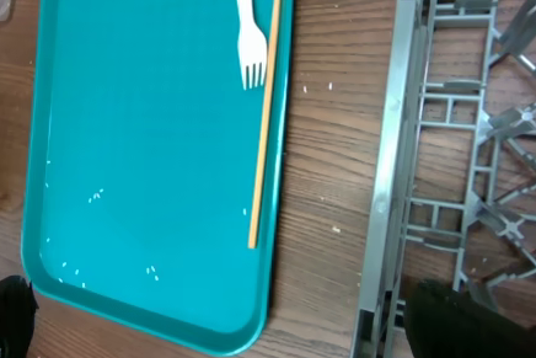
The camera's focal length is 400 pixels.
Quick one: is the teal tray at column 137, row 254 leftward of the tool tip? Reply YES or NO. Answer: YES
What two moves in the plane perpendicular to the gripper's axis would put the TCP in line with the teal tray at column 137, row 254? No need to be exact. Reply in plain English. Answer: It's 3 in to the left and 7 in down in the gripper's frame.
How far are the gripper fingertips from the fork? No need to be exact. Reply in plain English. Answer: Something like 11 in.
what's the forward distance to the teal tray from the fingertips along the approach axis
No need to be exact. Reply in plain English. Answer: 10 in more.
